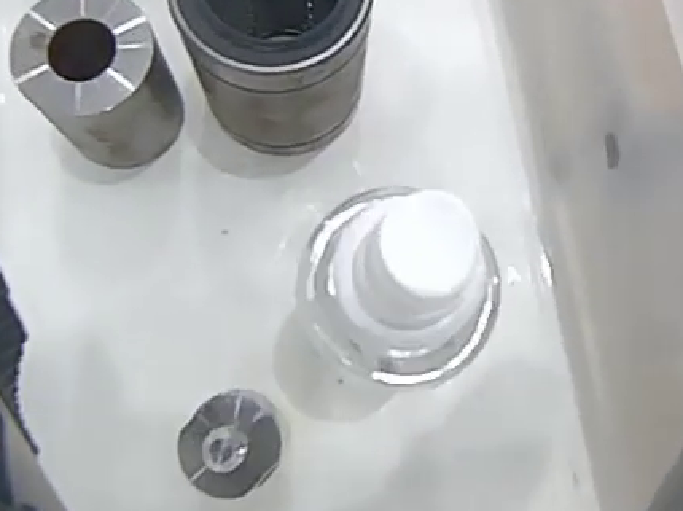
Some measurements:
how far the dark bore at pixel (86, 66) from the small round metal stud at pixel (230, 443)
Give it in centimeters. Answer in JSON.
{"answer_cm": 10.9}

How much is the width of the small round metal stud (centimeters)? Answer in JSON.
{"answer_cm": 2.5}

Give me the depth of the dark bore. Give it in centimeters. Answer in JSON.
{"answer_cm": 21.1}

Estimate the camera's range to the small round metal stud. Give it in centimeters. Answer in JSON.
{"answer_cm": 18.0}

